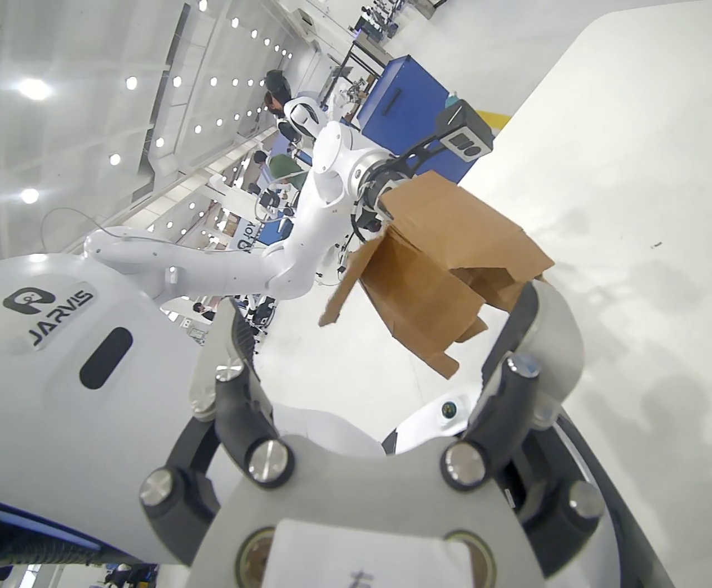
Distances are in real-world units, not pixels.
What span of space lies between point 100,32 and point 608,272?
205.62 inches

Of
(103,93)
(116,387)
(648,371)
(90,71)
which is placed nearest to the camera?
(116,387)

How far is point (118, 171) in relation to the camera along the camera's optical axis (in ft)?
14.63

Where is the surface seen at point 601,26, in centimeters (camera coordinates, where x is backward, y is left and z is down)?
(-52.0, -50.8, -53.6)

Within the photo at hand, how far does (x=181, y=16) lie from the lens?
152.74 inches

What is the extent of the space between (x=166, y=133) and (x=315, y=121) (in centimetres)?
489.4

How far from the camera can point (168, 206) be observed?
5353mm

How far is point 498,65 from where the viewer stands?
2.20m

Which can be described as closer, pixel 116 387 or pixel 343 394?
pixel 116 387

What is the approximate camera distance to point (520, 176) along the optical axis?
1.787 ft

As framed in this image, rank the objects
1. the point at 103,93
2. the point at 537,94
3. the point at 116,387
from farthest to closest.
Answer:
1. the point at 103,93
2. the point at 537,94
3. the point at 116,387

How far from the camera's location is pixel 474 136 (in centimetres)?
28.6

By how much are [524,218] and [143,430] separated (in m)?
0.62

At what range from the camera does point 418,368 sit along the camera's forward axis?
1435 mm

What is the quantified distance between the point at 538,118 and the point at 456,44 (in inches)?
149.33

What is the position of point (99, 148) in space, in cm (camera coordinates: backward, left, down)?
(-379.1, 413.5, -197.1)

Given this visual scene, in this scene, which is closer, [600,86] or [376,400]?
[600,86]

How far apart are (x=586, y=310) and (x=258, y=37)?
7.64m

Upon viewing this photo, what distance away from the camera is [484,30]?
9.022 feet

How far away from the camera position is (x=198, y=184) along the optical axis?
567.8 cm

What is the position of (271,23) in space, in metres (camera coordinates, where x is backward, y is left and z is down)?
(-5.408, 2.000, -5.403)

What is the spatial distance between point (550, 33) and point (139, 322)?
2795 mm

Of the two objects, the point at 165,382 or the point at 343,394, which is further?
the point at 343,394
